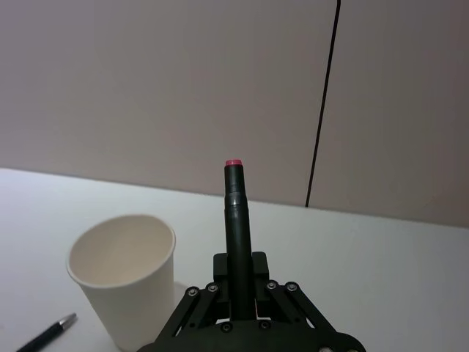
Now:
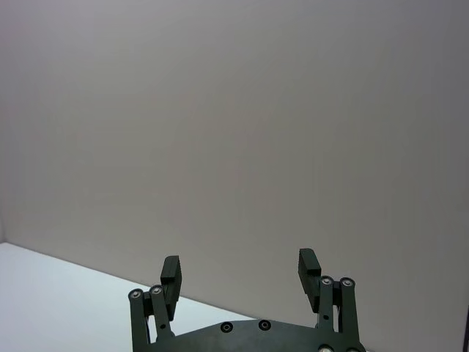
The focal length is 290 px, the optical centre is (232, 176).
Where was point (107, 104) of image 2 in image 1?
out of view
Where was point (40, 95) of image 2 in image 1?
out of view
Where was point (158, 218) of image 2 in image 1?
[58, 110]
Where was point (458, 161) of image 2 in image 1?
[308, 41]
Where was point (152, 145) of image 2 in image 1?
[31, 28]
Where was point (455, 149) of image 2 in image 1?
[306, 30]
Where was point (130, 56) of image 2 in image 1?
out of view
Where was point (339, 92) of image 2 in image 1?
out of view
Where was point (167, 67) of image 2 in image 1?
out of view
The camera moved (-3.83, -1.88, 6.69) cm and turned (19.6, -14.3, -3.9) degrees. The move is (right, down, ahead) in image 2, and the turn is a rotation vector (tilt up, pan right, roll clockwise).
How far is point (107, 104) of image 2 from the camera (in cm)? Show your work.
Same point in image 1: out of view, so can't triangulate
Depth: about 47.8 cm
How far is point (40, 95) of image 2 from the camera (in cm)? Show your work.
Same point in image 1: out of view, so can't triangulate
Depth: about 55.5 cm
